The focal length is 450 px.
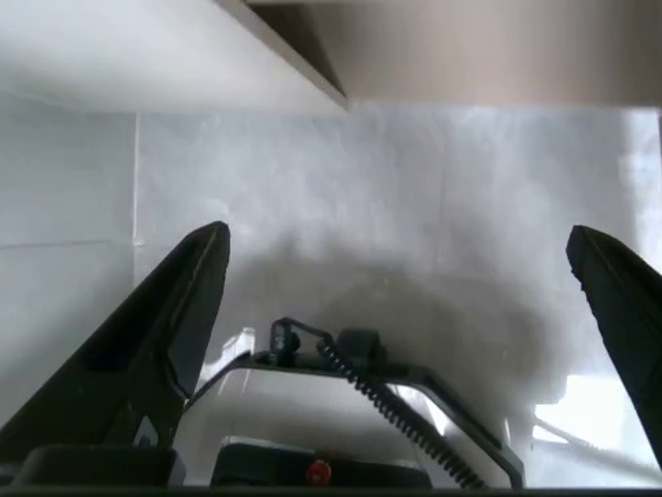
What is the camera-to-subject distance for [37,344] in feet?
2.377

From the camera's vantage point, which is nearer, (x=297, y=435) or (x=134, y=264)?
(x=297, y=435)

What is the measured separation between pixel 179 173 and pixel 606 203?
715mm

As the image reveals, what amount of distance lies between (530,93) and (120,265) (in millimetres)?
742

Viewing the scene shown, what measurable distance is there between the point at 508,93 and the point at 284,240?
0.430 metres

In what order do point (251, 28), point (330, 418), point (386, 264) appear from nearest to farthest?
point (251, 28) < point (330, 418) < point (386, 264)

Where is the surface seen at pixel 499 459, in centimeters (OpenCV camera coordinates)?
(19.0, 23.6, 48.9)

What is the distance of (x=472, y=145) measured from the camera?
0.691 metres

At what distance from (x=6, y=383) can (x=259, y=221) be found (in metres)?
0.436

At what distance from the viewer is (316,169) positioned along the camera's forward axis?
2.523ft

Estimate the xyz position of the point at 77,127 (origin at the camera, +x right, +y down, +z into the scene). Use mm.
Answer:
(-395, -190, 740)

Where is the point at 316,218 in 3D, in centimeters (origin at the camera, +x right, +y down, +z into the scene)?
(-2.3, -5.1, 77.8)

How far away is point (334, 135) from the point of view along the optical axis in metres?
0.755

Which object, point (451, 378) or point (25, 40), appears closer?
point (25, 40)

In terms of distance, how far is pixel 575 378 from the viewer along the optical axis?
0.676 meters

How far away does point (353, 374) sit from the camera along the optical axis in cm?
51.3

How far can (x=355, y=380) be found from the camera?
0.511 m

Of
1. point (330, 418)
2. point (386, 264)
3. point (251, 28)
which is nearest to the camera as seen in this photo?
point (251, 28)

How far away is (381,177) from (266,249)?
0.240 meters

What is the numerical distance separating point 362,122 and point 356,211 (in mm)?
148

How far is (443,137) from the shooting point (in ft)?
2.305

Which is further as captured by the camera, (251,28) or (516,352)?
(516,352)

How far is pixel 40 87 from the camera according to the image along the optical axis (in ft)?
1.978
